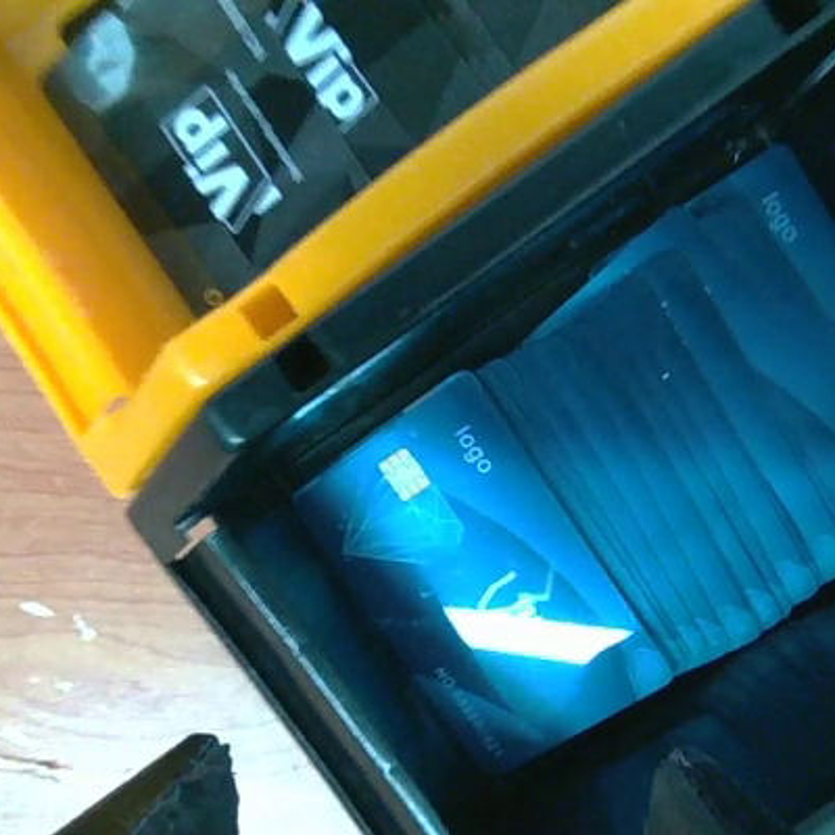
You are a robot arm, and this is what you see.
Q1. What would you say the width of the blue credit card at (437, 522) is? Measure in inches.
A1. My estimate is 2 inches.

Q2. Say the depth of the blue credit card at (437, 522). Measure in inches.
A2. Somewhere near 7 inches.

